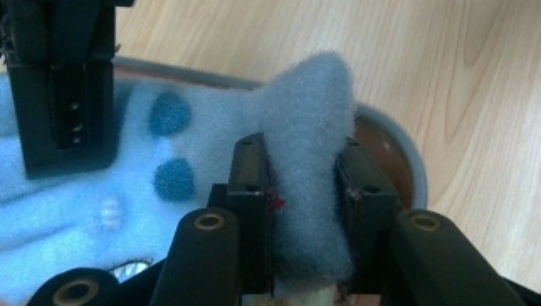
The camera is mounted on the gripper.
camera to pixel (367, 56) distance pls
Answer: In this image, the depth of pixel (367, 56) is roughly 249 mm.
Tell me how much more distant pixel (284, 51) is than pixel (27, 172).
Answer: The distance from the camera to pixel (284, 51) exceeds that to pixel (27, 172) by 172 mm.
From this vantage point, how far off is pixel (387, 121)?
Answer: Pixel (387, 121) is at a depth of 143 mm.
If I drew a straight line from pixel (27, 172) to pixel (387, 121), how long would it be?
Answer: Measured in 3D, the distance from pixel (27, 172) to pixel (387, 121) is 124 mm.
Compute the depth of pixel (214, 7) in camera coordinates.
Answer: The image puts pixel (214, 7) at a depth of 314 mm.
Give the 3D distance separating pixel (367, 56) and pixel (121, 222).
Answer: Straight-line distance, pixel (367, 56) to pixel (121, 222): 196 mm.
